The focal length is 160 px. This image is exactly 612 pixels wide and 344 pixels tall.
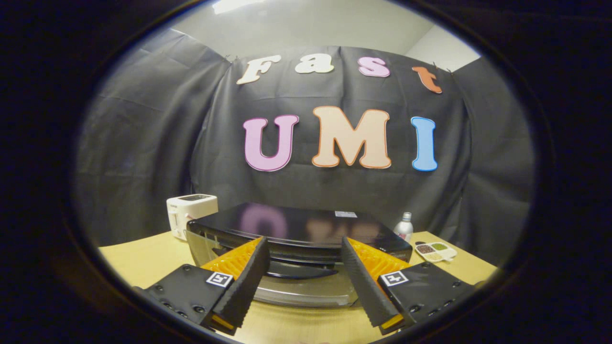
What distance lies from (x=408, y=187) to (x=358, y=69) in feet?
2.563

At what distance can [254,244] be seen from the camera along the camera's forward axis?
4.83 inches

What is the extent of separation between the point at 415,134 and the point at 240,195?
933 mm

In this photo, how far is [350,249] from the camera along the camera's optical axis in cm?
11.4

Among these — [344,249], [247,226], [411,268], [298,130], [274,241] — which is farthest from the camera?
[298,130]

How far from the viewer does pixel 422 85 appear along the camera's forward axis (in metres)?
0.589

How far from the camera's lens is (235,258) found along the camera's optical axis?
0.093m

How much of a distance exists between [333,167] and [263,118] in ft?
1.455

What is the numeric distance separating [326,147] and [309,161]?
0.337 feet

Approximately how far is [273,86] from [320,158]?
0.552m

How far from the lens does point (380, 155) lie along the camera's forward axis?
63.3cm

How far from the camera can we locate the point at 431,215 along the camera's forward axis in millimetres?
619

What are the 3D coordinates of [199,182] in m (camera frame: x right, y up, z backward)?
(-0.646, -0.031, -0.751)

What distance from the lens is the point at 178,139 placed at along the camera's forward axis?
0.627m

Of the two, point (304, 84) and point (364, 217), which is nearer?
point (364, 217)

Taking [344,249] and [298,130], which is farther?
[298,130]

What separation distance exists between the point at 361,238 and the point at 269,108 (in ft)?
2.521

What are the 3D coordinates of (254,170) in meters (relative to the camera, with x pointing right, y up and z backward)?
(-0.264, 0.043, -0.711)

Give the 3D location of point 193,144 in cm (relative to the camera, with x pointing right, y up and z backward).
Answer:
(-69.4, 23.1, -72.9)

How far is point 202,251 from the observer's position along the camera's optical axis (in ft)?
0.541

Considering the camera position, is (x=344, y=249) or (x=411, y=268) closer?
(x=411, y=268)

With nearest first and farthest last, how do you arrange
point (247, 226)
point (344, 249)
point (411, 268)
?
1. point (411, 268)
2. point (344, 249)
3. point (247, 226)

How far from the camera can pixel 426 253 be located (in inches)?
14.66
